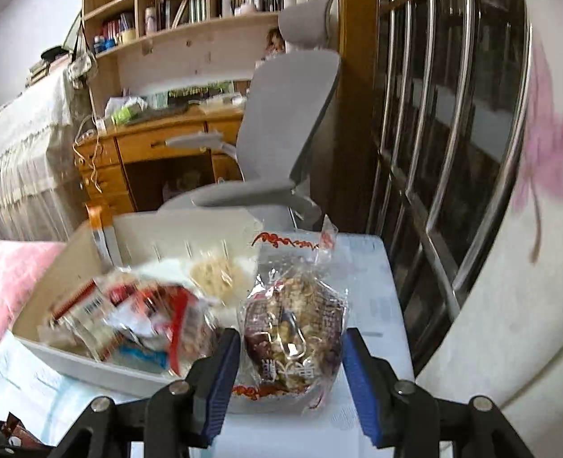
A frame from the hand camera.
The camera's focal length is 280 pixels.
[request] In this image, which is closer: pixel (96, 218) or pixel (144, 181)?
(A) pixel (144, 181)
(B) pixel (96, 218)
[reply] B
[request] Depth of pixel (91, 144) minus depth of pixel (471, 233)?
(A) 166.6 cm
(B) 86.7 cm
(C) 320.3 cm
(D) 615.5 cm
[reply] B
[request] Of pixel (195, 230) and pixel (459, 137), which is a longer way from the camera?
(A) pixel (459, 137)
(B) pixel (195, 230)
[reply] B
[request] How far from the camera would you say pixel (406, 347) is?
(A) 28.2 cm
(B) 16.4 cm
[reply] A
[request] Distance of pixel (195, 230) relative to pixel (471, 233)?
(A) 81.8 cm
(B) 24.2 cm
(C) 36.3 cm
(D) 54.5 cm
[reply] C
